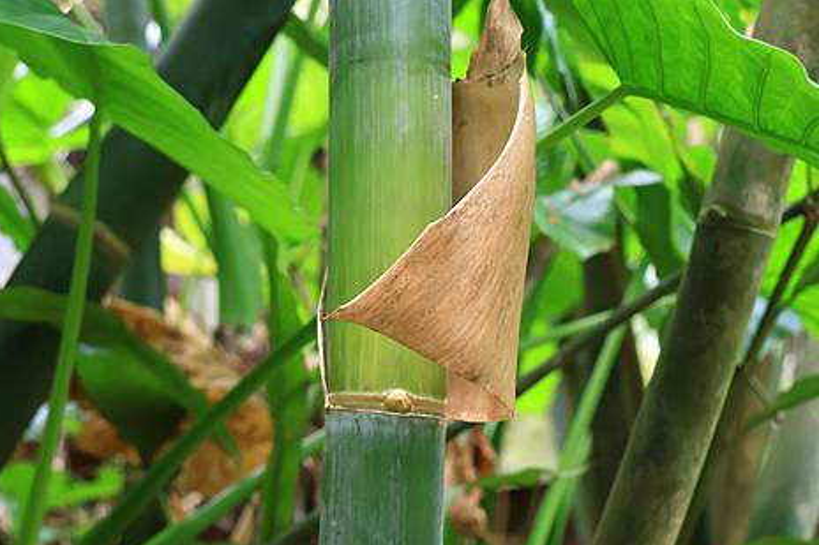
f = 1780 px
Query: Work out how far the papery brown leaf sheath at pixel (472, 235) is from the camera's viewpoint. Measure in centimeters. Reply in plain English.
Result: About 111 cm.
Query: Any idea how far the bamboo node at pixel (387, 403) is from the papery brown leaf sheath at pixel (472, 235), in centimeters? Reply in plain English.
Result: My estimate is 12 cm.
Query: Could you estimate how far the leaf stem at pixel (57, 387) is from the camera, in centimeters? Reply in plain English.
Result: The camera is 155 cm from the leaf stem at pixel (57, 387).
Query: Tell me how far into the scene the thin twig at pixel (781, 291) sits, measured from the camera. Measure in centimeters. Reply in plain English.
Result: That's 157 cm.
Query: How far does the bamboo node at pixel (387, 403) lie from the point of view of this shot, in centimeters? Reply in plain English.
Result: Maybe 115 cm.
Query: Measure how far the spot at (426, 4) and the thin twig at pixel (781, 291) are from each other. Measure in centimeters. Reply in plain English.
Result: 57 cm
Query: Find the distance between the spot at (426, 4) and the camera. Measure in centimeters. Reply in plain English.
Result: Looks like 116 cm.
